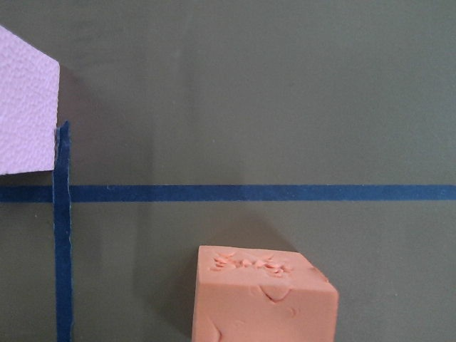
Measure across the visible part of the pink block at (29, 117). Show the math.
Actual size ≈ 5.8 cm
Edge pixels: (29, 45), (29, 171)
Apparent size = 171 − 45 = 126 px
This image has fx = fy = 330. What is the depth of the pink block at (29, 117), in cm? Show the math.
Distance = focal length × actual size ÷ apparent size = 330 × 5.8 ÷ 126 = 15.2 cm
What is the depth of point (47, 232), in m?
0.190
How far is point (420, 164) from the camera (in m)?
0.209
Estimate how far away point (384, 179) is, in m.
0.208
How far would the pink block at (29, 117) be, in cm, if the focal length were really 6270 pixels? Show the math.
Distance = focal length × actual size ÷ apparent size = 6270 × 5.8 ÷ 126 = 288.6 cm
